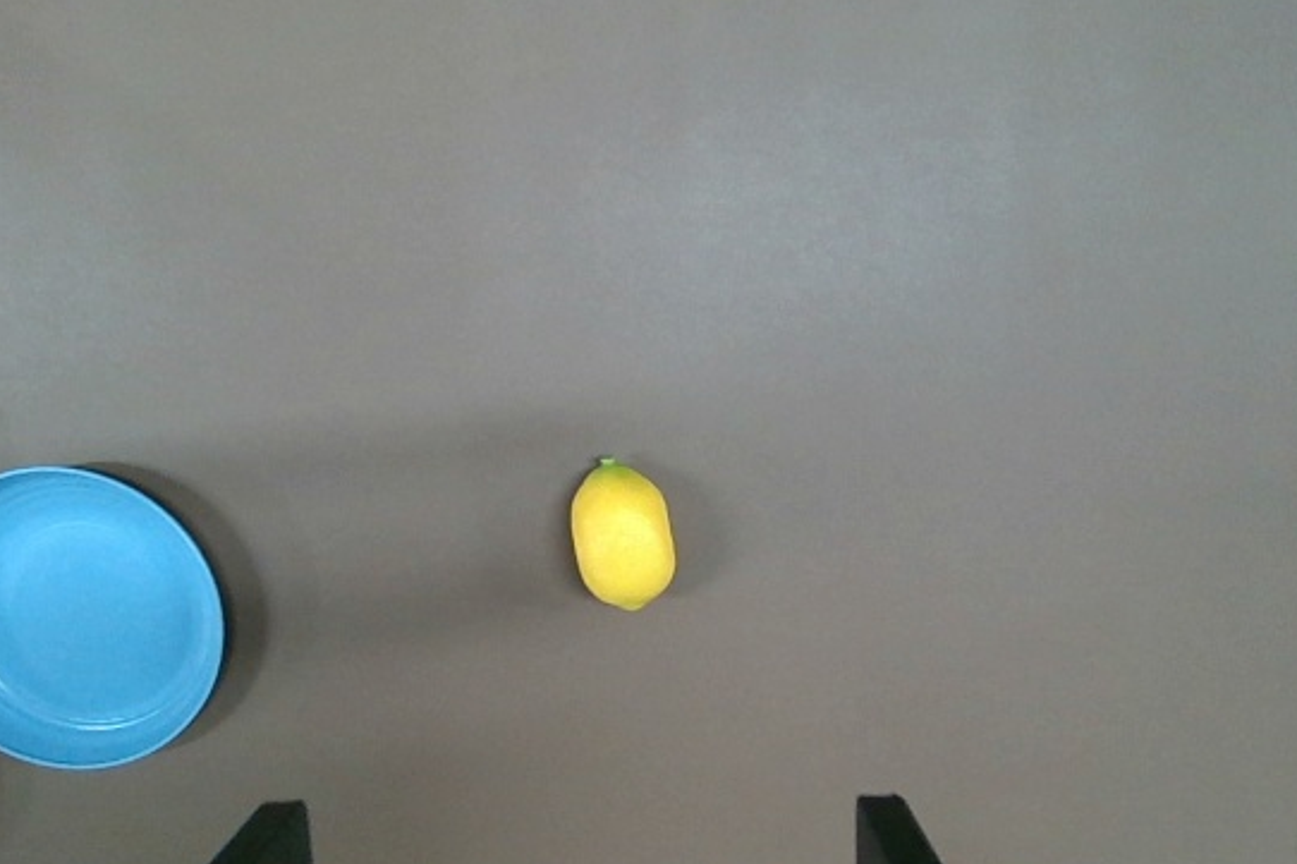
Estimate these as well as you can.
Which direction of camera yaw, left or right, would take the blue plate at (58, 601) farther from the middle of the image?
right
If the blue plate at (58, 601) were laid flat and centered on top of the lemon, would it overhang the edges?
yes
